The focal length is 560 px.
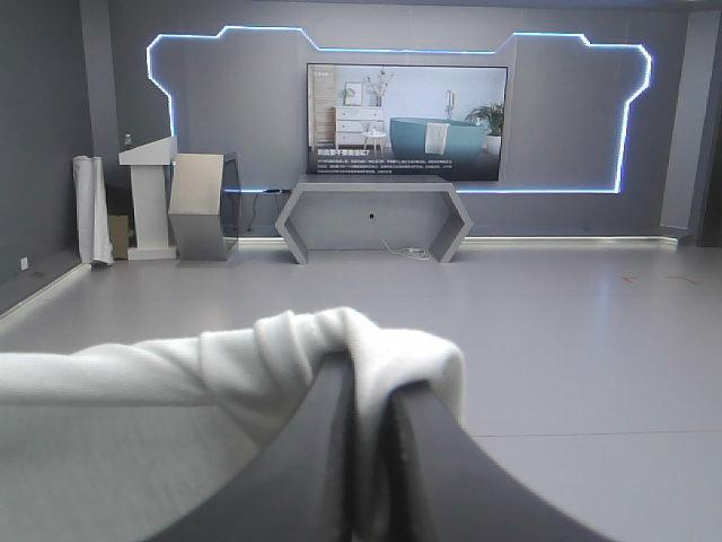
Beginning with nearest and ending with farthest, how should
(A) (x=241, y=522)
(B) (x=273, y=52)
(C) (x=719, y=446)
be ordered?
(A) (x=241, y=522) → (C) (x=719, y=446) → (B) (x=273, y=52)

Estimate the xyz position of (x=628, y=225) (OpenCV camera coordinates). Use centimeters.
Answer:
(158.6, -11.5, 331.5)

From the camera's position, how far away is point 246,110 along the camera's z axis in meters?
2.847

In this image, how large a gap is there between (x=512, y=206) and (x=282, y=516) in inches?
127.90

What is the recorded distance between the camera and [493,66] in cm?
296.7

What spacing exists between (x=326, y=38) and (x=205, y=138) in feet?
2.593

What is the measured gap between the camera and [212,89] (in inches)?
110.33

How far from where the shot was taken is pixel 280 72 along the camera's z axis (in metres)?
2.820

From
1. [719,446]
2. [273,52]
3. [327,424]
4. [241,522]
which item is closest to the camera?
[241,522]

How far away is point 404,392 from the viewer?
0.322 feet

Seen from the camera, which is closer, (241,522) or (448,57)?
(241,522)

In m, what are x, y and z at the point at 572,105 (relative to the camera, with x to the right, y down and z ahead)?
(1.173, -0.769, 3.101)

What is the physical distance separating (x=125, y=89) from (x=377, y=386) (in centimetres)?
298.1

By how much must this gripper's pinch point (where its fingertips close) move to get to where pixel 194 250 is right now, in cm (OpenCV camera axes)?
(-77.7, -0.7, 249.3)

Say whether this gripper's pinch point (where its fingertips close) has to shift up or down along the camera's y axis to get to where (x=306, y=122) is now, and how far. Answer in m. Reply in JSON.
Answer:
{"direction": "up", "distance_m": 0.668}

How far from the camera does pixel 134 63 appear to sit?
2.718 metres

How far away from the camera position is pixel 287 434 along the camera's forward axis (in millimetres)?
85

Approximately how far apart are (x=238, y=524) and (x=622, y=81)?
3.498 m

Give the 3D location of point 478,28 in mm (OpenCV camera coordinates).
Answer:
(616, -1121, 2912)

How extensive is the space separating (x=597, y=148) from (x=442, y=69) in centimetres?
102.3

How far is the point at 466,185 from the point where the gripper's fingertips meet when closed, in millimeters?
3068

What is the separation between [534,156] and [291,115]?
4.490 feet

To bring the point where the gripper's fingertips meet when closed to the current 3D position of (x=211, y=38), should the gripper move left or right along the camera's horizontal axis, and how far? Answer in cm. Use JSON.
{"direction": "left", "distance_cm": 72.8}

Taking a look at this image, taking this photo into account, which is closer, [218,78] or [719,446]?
[719,446]

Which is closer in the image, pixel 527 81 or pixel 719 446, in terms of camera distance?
pixel 719 446

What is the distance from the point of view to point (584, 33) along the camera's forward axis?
9.848 feet

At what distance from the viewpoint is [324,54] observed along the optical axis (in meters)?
2.836
